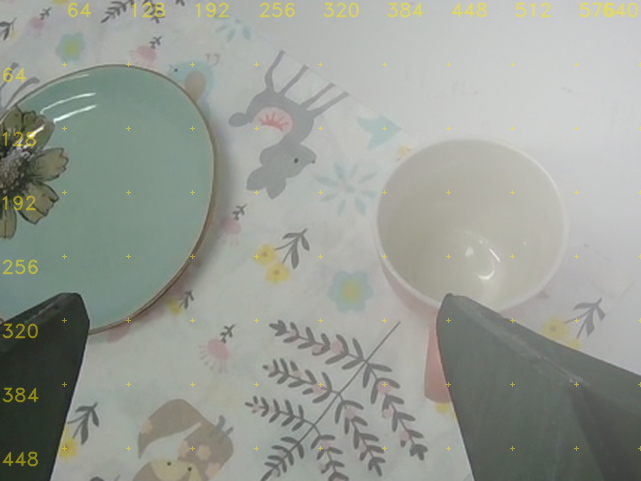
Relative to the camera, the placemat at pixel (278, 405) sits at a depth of 34 cm.
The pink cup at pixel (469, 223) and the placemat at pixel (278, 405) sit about 15 cm from each other.
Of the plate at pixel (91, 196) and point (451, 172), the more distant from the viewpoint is the plate at pixel (91, 196).
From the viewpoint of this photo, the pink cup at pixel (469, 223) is 35 cm away.
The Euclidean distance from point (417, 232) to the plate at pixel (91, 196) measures 22 cm.
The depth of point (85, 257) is 39 cm.
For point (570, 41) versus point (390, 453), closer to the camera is point (390, 453).
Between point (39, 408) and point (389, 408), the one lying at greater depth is point (389, 408).
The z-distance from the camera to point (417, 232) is 34 cm.
